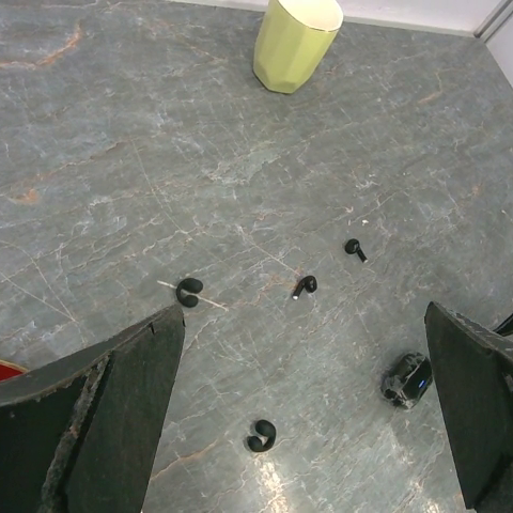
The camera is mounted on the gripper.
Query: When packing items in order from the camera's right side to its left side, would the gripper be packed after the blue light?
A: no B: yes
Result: B
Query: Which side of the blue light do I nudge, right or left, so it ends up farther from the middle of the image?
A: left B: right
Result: A
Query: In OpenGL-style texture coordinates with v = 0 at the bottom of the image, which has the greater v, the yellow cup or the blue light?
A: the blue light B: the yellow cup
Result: B
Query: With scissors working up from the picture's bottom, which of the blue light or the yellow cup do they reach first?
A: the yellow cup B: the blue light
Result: B
